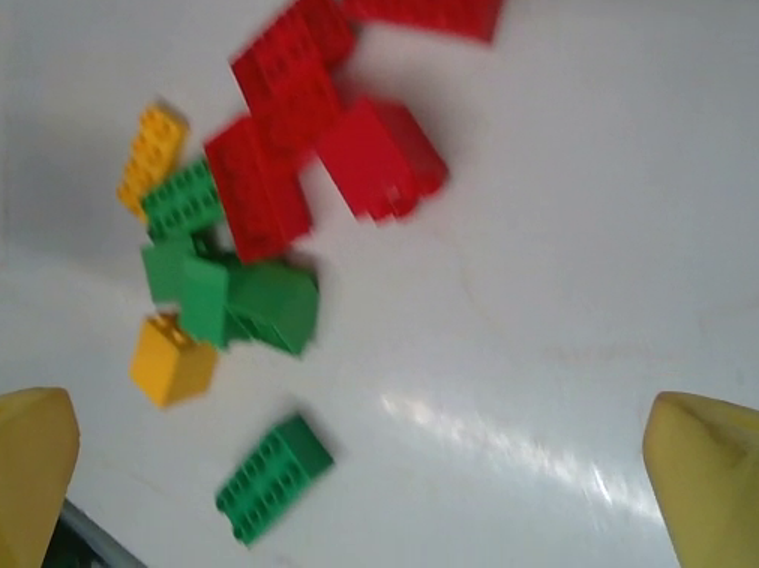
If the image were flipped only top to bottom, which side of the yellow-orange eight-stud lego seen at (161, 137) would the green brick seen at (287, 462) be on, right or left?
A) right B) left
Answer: A
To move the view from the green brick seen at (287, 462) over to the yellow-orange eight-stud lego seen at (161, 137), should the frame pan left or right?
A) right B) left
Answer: B
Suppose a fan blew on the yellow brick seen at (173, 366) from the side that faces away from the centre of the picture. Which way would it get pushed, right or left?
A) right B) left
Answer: A
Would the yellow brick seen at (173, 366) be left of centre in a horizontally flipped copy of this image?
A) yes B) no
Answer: B
